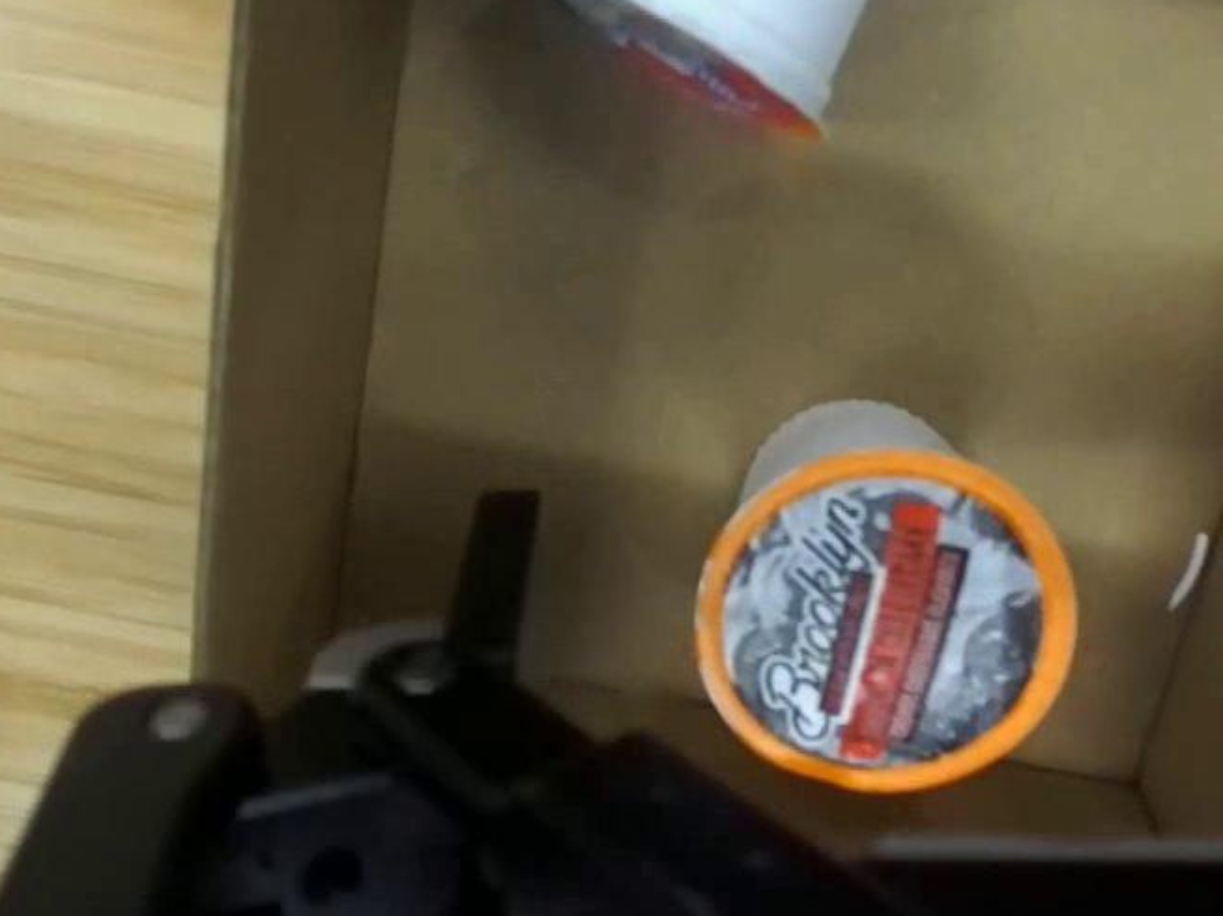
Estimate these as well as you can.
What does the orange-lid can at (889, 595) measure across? 5.0 cm
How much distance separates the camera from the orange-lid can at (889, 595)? 18.1 cm
